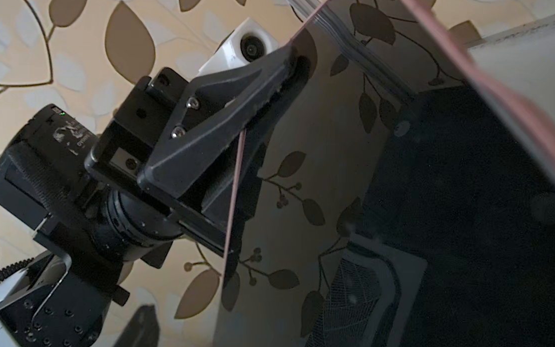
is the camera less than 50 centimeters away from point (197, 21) no
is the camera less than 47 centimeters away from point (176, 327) no
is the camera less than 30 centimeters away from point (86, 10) no
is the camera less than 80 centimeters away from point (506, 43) yes
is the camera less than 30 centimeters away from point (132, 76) no
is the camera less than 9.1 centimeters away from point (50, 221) no
